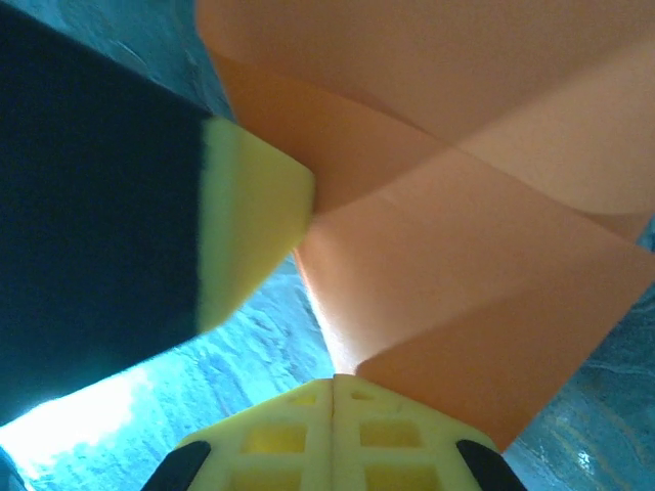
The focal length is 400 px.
depth reading for the point at (609, 246) (mm): 67
distance between the sheet at (480, 297) and the point at (543, 116) (mm): 34
distance from camera to the sheet at (480, 297) (mm): 77
